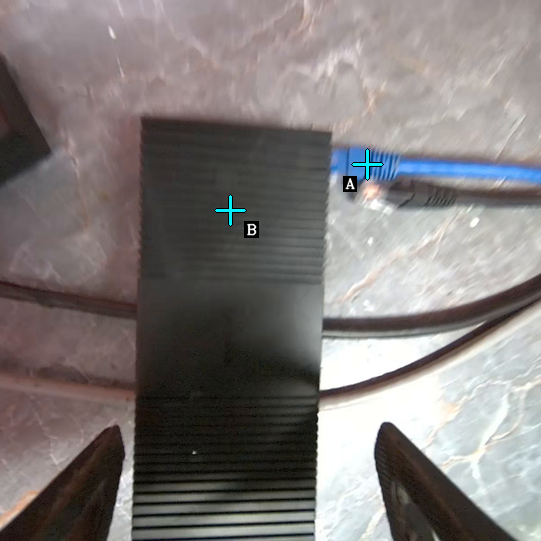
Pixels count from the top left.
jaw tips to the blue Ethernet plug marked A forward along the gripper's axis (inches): 3.0
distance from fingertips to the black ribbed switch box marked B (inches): 2.8
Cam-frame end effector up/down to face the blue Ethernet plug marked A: up
